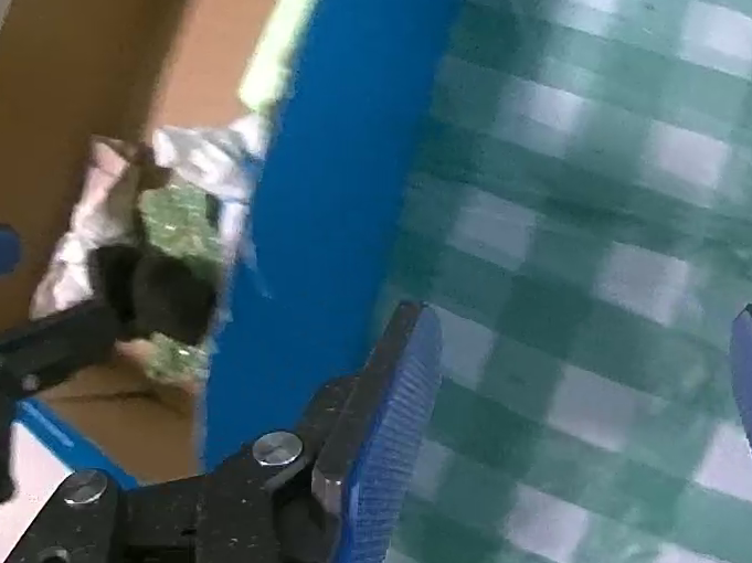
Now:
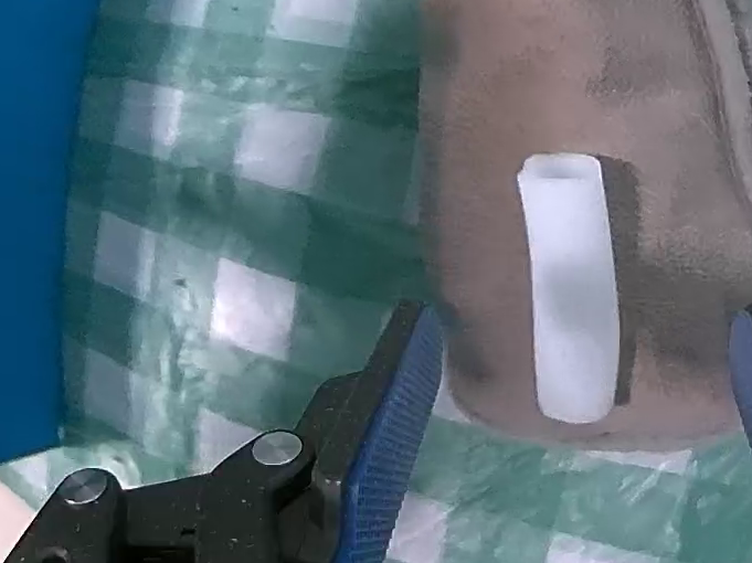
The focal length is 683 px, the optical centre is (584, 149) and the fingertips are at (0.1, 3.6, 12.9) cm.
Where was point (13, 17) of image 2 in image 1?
[372, 116]
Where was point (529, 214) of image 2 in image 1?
out of view
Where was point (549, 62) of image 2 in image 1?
out of view
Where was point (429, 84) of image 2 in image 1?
out of view
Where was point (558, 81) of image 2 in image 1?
out of view
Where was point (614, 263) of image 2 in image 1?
out of view
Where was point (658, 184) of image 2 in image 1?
out of view
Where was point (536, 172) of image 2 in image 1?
out of view
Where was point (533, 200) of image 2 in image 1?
out of view
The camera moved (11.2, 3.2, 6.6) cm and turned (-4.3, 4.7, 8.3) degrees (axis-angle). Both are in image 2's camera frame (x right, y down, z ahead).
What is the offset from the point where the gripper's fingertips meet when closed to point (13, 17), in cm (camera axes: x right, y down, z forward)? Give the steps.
In image 1: (372, 116)
Lens distortion: too large to triangulate
Estimated depth ~ 19.2 cm
Right of the camera ~ -22.2 cm
Down from the camera ~ -5.2 cm
From the fingertips = (right, down, depth) - fingertips = (-22.2, -5.2, 19.2) - (0.1, 3.6, 12.9) = (-22.3, -8.8, 6.3) cm
Between the fingers? no
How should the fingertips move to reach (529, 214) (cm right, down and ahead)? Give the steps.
In image 1: out of view, so can't triangulate
Estimated depth ~ 15.3 cm
Right of the camera = (x - centre x) * depth / focal length = (529 - 584) * 15.3 / 683 = -1.2 cm
Down from the camera = (y - centre y) * depth / focal length = (214 - 149) * 15.3 / 683 = 1.5 cm
From the fingertips = (right, down, depth) - fingertips = (-1.2, 1.5, 15.3) - (0.1, 3.6, 12.9) = (-1.3, -2.1, 2.4) cm
Between the fingers? no
